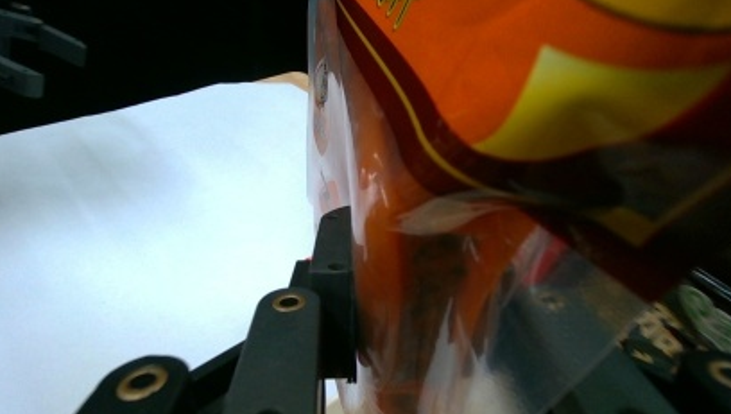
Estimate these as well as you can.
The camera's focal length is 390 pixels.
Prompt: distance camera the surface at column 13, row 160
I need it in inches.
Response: 18.8 inches.

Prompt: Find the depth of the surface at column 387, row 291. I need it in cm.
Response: 7.8 centimeters.

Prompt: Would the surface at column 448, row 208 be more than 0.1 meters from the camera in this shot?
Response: No.

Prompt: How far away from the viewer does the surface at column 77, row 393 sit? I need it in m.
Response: 0.279 meters.

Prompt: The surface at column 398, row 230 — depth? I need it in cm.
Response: 7.5 centimeters.

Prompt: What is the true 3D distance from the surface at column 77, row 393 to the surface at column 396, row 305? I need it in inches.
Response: 12.5 inches.

